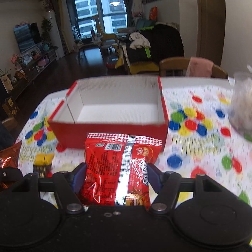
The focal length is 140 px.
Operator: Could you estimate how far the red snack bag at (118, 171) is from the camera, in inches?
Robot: The depth is 5.3 in.
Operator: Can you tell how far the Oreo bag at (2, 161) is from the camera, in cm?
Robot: 15.6 cm.
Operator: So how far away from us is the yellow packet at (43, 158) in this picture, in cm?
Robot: Roughly 34.5 cm from the viewpoint.
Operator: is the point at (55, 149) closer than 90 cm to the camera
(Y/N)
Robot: Y
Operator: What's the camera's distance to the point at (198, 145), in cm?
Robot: Roughly 35.7 cm.
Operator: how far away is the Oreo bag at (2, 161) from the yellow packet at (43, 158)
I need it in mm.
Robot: The distance is about 195 mm.
